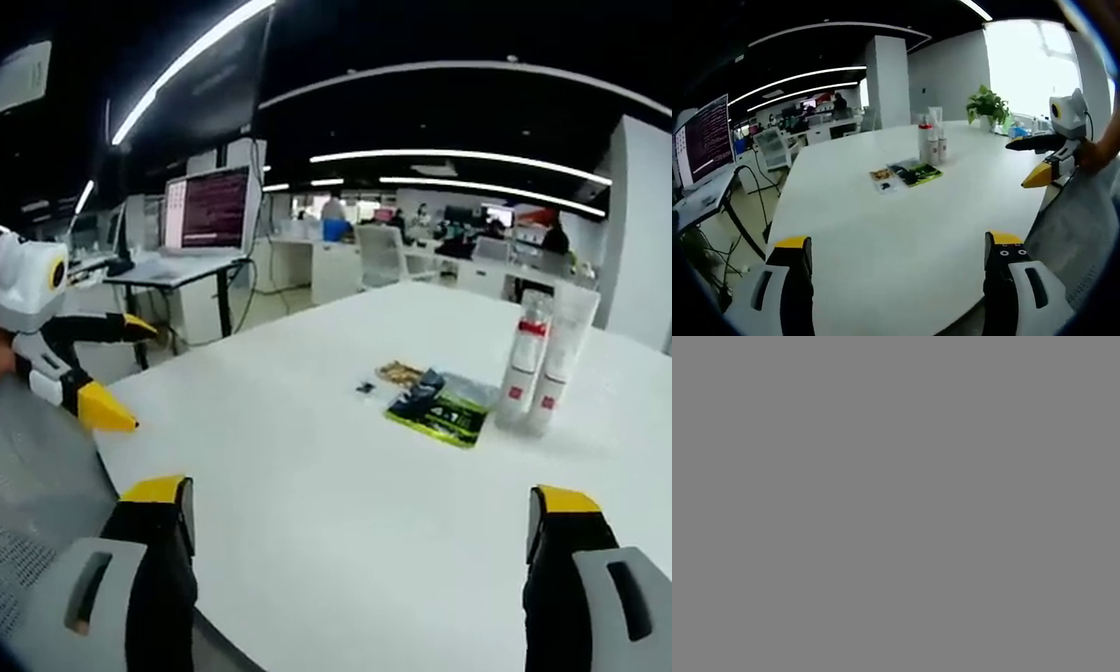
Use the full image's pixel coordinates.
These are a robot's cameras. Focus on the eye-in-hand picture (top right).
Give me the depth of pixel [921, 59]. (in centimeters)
312.3

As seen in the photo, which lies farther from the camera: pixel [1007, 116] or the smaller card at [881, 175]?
pixel [1007, 116]

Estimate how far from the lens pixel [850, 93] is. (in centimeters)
534.8

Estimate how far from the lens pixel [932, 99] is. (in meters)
3.257

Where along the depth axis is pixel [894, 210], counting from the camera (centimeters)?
29.6

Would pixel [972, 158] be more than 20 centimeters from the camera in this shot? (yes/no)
yes

